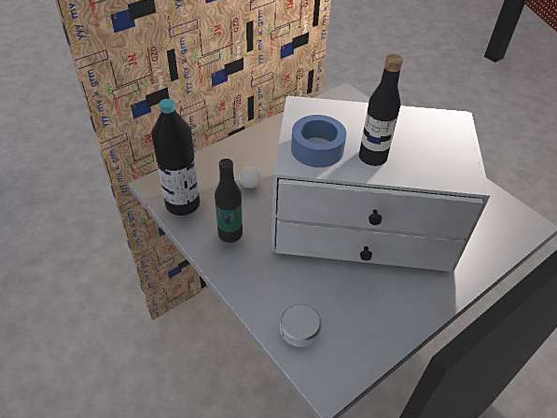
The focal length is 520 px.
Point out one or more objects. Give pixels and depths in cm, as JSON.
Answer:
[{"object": "ball", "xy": [249, 177], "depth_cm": 132.3}, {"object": "can", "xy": [300, 326], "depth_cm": 105.8}, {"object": "bottle", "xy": [382, 115], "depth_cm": 97.1}]

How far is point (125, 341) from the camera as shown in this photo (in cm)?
200.8

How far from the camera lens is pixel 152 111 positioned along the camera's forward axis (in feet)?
4.69

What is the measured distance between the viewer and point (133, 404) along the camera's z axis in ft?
6.06

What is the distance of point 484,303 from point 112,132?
1.64 meters

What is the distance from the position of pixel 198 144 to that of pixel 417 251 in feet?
2.59

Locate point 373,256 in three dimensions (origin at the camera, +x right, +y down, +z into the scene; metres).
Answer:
(0.217, 0.107, 1.180)

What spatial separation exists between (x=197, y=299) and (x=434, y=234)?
4.195 ft

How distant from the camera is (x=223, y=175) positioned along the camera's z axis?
3.604 feet

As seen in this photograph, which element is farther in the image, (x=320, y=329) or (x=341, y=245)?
(x=341, y=245)

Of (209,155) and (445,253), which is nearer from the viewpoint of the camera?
(445,253)

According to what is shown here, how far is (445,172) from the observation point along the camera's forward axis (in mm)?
1060

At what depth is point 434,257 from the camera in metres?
1.16

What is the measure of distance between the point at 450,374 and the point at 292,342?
1.668 ft

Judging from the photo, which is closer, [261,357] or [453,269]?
[453,269]

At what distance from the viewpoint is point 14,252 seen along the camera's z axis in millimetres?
2278

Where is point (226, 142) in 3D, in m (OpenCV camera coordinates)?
(-0.150, -0.192, 1.486)

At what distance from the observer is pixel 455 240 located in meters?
1.11
